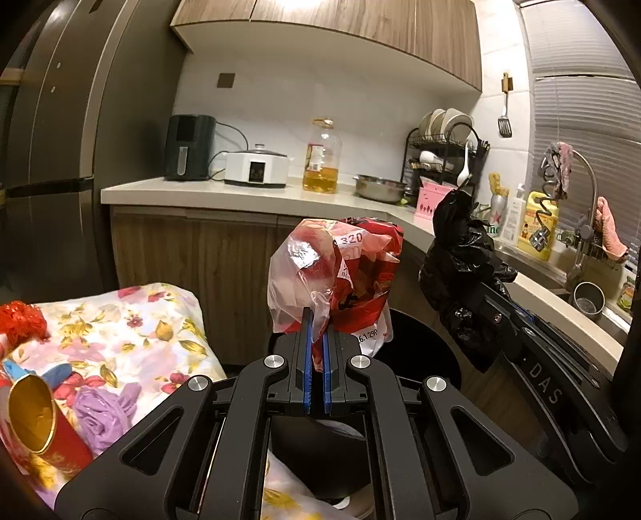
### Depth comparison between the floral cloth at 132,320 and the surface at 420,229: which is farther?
The surface at 420,229.

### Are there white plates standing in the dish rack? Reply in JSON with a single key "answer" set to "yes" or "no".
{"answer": "yes"}

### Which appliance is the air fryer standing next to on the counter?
It is standing next to a white rice cooker.

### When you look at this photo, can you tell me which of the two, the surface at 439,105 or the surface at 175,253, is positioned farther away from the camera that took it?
The surface at 439,105.

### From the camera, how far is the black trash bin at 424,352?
0.296 m.

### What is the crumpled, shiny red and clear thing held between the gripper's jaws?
It is a crumpled plastic wrapper or packet.

